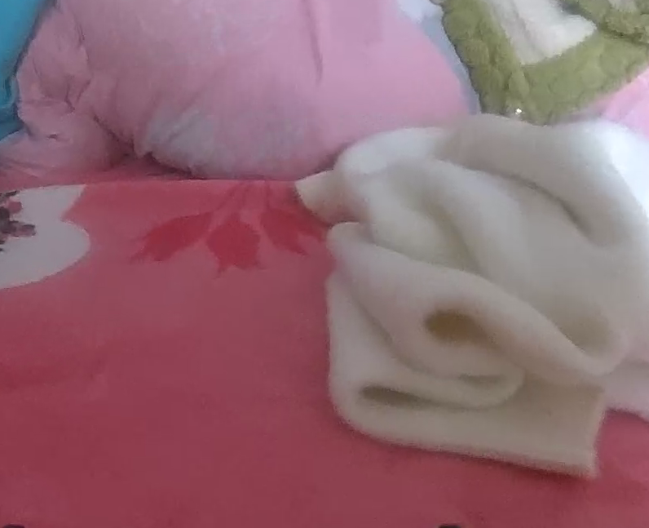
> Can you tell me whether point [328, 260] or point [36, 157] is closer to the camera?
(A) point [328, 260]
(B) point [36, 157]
(A)
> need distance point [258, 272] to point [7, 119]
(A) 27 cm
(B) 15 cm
(A)
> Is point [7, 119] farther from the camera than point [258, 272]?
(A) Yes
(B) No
(A)
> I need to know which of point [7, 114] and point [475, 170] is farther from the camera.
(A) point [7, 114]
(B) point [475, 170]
(A)
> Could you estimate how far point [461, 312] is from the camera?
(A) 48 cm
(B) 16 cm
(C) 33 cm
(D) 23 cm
(D)
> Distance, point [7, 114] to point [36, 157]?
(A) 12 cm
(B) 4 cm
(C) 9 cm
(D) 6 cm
(B)
